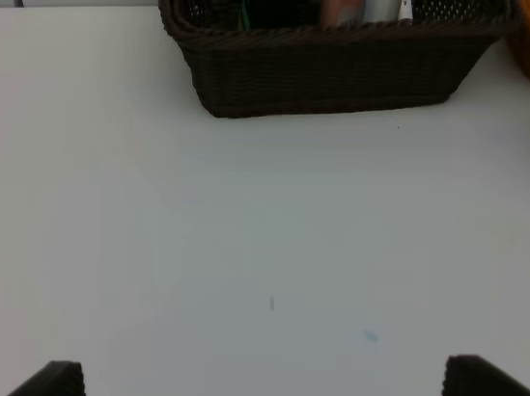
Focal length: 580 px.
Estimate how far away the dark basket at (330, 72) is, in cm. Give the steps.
True size ≈ 24.7 cm
Opposite edges: (184, 59), (478, 59)
Size in the image = 478 - 184 = 294 px
Depth = focal length × true size / size in the image = 580 × 24.7 / 294 = 48.7 cm
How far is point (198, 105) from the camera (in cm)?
53.7
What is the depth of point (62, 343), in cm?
39.8
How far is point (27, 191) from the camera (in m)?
0.470
